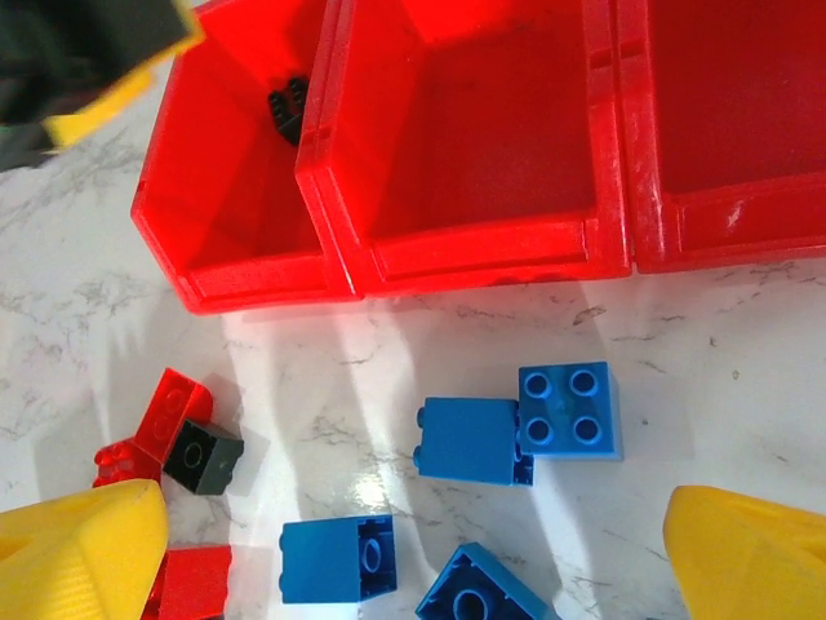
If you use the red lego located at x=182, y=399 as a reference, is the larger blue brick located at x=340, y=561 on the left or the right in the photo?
right
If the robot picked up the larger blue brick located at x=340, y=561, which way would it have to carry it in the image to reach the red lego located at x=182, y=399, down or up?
up
